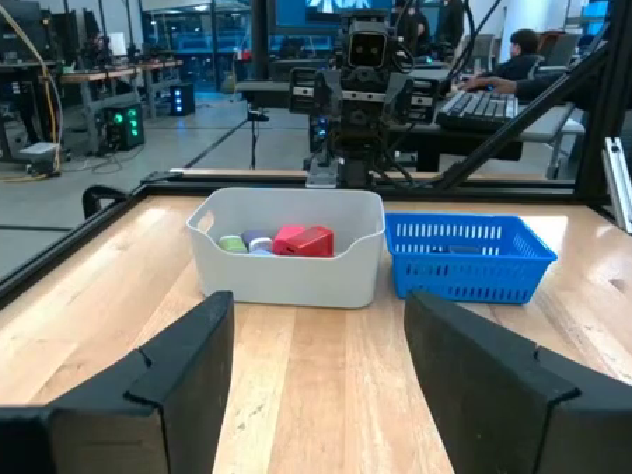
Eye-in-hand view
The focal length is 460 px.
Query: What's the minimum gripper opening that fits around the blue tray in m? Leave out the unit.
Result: 0.145
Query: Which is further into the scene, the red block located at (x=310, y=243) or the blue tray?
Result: red block
